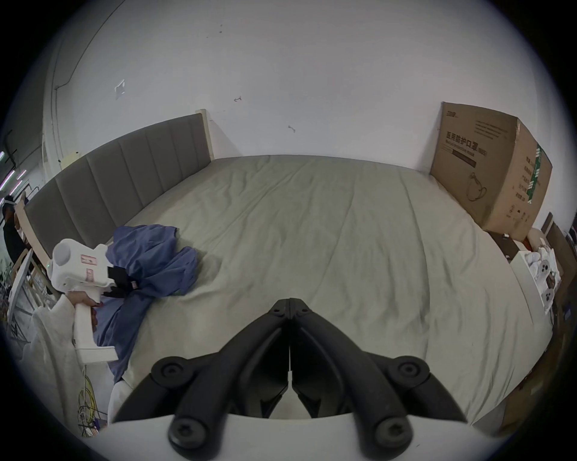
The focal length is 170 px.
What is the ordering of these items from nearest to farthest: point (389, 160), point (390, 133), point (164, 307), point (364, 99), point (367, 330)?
point (367, 330) → point (164, 307) → point (364, 99) → point (390, 133) → point (389, 160)

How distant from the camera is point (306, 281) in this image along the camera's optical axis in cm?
30.5

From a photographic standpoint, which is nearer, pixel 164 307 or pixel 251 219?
pixel 164 307

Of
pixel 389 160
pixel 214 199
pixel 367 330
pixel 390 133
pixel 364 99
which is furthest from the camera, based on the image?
pixel 389 160

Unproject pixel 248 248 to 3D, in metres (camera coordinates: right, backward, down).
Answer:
(-0.091, -0.376, 0.041)

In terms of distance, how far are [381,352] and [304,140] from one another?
1.04 m

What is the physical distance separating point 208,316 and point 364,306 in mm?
270

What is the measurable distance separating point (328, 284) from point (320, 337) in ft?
0.80

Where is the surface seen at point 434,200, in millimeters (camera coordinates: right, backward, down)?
(614, -539, -130)

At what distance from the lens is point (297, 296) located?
0.926ft

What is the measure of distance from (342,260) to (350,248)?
4.1 centimetres

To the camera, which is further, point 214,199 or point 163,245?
point 214,199

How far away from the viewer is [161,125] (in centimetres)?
59.6

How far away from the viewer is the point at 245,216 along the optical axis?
47.4 cm

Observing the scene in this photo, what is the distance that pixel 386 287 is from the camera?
0.915 ft

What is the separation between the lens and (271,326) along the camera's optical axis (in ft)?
0.25

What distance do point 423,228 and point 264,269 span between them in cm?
45.8

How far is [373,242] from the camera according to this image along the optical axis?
1.222 feet

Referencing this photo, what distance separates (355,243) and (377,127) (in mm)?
822

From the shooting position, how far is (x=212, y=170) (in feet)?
2.82

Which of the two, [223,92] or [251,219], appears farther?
[223,92]

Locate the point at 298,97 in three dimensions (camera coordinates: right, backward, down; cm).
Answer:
(5.7, -77.0, -75.2)

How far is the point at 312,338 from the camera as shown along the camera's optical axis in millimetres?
68
